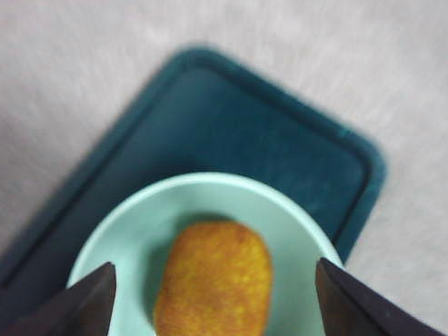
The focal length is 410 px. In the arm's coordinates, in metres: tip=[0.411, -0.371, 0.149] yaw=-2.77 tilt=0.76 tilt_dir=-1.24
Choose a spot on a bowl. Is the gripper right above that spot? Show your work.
Bowl: pixel (133, 238)
Going straight down, the gripper lands at: (215, 298)
Gap right in the image ≈ -0.042 m
Gap up in the image ≈ 0.032 m
Image right, in the arm's axes = (cos(yaw), sin(yaw)) = (cos(-2.77), sin(-2.77)) = (-0.932, -0.363)
Image up, in the arm's axes = (-sin(yaw), cos(yaw)) = (0.363, -0.932)
Move = gap right × image right + gap up × image up = -0.042 × (-0.932, -0.363) + 0.032 × (0.363, -0.932) = (0.051, -0.015) m
New position = tip + move = (0.411, -0.371) + (0.051, -0.015) = (0.462, -0.386) m
Distance to move = √(0.051² + (-0.015)²) = 0.053 m
Lined up (within 0.02 m)? 0.053 ≥ 0.02, so no
